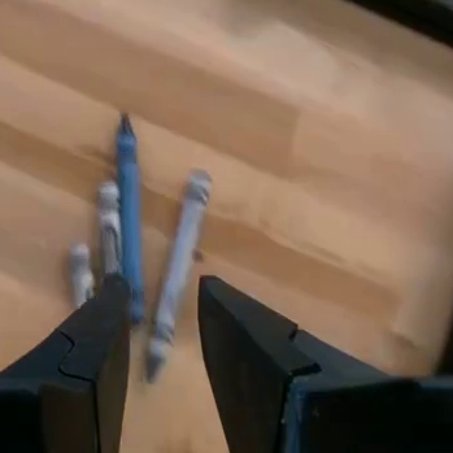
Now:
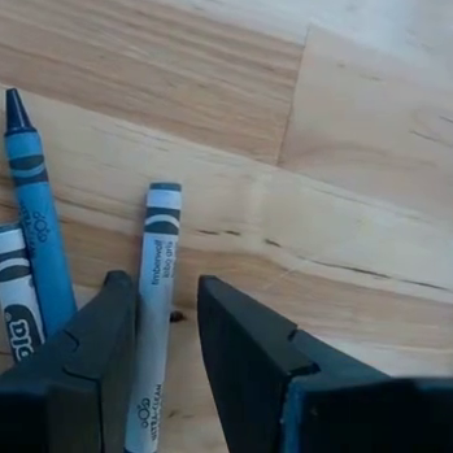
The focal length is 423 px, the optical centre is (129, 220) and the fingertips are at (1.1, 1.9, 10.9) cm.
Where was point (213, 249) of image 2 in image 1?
[227, 219]
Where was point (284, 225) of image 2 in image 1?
[276, 213]
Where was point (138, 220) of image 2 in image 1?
[184, 193]
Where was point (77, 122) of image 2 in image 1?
[157, 135]
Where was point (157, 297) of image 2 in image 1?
[188, 240]
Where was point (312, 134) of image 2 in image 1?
[301, 161]
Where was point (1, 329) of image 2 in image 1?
[99, 237]
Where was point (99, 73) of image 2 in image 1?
[173, 109]
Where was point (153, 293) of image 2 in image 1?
[186, 235]
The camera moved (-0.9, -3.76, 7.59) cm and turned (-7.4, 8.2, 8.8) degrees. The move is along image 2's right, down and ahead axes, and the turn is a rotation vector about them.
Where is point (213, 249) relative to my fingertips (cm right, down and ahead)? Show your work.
Same point in image 1: (227, 219)
Lens distortion: small
With the camera's turn undone = (227, 219) rotated by (7.4, -8.2, -8.8) degrees = (160, 155)
Disparity in y = 155 - 249 = -94 px
Pixels from centre = 155 - 220 = -65 px
Depth = (focal length * move down - pixels from centre * move ahead) / disparity = (423 * (-3.76) - (-65) * 7.59) / (-94) = (-1590.48 - (-493.35)) / (-94) = -1097.13 / (-94) = 11.7 cm
Right of the camera = (x - centre x) * depth / focal length = (213 - 129) * 11.7 / 423 = 2.3 cm
Down from the camera = (y - centre y) * depth / focal length = (249 - 220) * 11.7 / 423 = 0.8 cm
Offset = (right, down, depth) - fingertips = (2.3, 0.8, 11.7) - (1.1, 1.9, 10.9) = (1.2, -1.1, 0.8) cm
If I closed now, would that point be between the fingertips? maybe
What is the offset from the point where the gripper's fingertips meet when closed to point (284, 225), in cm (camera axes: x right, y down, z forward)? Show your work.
Same point in image 1: (276, 213)
Lens distortion: small
With the camera's turn undone = (276, 213) rotated by (7.4, -8.2, -8.8) degrees = (206, 142)
Disparity in y = 142 - 225 = -83 px
Pixels from centre = 142 - 220 = -78 px
Depth = (focal length * move down - pixels from centre * move ahead) / disparity = (423 * (-3.76) - (-78) * 7.59) / (-83) = (-1590.48 - (-592.02)) / (-83) = -998.46 / (-83) = 12.0 cm
Right of the camera = (x - centre x) * depth / focal length = (284 - 129) * 12.0 / 423 = 4.4 cm
Down from the camera = (y - centre y) * depth / focal length = (225 - 220) * 12.0 / 423 = 0.1 cm
Offset = (right, down, depth) - fingertips = (4.4, 0.1, 12.0) - (1.1, 1.9, 10.9) = (3.3, -1.8, 1.1) cm
If I closed now, would that point be between the fingertips? no
